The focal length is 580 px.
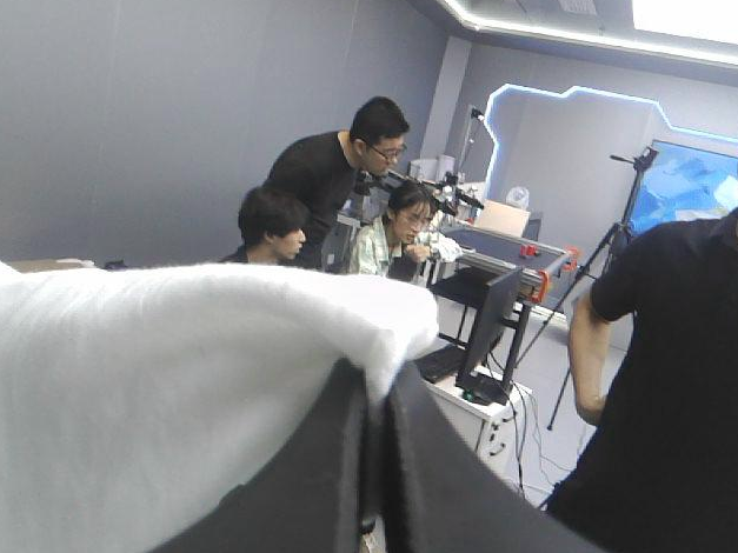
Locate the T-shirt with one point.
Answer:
[158,379]

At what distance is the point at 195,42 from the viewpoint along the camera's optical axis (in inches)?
109.44

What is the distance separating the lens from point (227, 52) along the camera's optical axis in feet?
9.758

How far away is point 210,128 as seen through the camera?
304.9cm

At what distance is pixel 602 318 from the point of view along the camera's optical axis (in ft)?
3.721

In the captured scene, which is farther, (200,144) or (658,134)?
(658,134)

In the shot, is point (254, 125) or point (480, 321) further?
point (254, 125)

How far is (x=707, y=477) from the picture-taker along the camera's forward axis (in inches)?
35.47

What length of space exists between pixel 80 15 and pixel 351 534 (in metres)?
2.699

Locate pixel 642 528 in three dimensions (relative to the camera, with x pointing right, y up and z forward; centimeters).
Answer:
(45.3, -41.8, 99.6)

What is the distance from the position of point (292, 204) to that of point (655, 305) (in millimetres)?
1242

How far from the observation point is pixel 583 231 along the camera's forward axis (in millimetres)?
5008

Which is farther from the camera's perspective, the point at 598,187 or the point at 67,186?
the point at 598,187

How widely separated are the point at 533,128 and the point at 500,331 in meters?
3.189

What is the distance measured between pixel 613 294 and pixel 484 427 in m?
1.249

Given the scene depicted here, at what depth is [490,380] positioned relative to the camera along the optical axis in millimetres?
2488

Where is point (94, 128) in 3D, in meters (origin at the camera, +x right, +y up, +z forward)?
(-1.180, 0.637, 2.493)

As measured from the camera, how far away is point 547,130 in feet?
16.476
